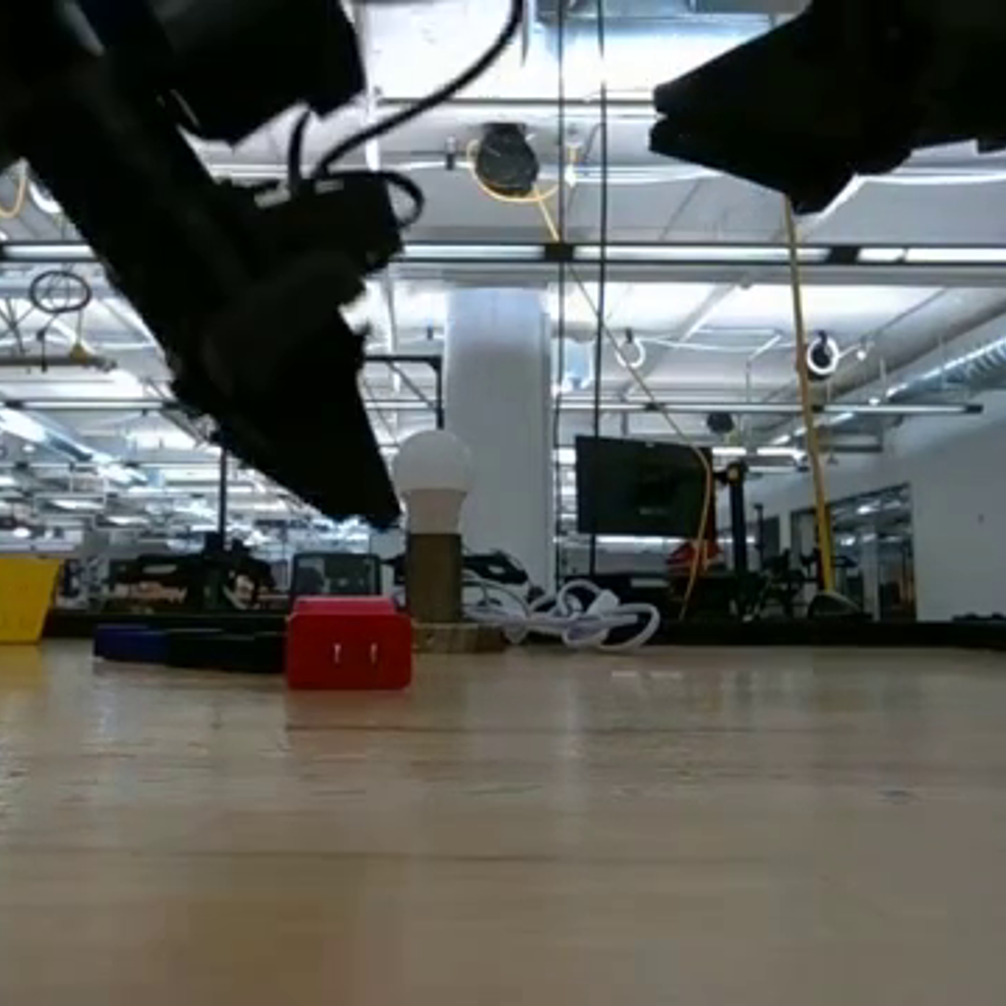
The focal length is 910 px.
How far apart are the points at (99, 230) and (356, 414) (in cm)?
12.1
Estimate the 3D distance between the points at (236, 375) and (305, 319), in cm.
2.8
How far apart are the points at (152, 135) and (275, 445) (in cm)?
12.7
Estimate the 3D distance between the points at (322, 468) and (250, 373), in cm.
6.1
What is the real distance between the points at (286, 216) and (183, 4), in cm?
8.2
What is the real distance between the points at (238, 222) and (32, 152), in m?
0.08
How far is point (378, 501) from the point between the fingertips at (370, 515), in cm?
4.3
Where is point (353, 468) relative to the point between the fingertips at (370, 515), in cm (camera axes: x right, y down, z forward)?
-0.4, -1.8, -5.0
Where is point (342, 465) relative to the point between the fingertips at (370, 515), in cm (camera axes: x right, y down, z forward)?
-0.8, -1.9, -5.2
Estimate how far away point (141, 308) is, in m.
0.36
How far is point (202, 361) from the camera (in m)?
0.28
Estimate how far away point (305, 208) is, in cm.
35.7
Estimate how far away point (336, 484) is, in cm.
33.9
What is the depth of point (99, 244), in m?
0.35
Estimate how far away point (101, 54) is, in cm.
34.0
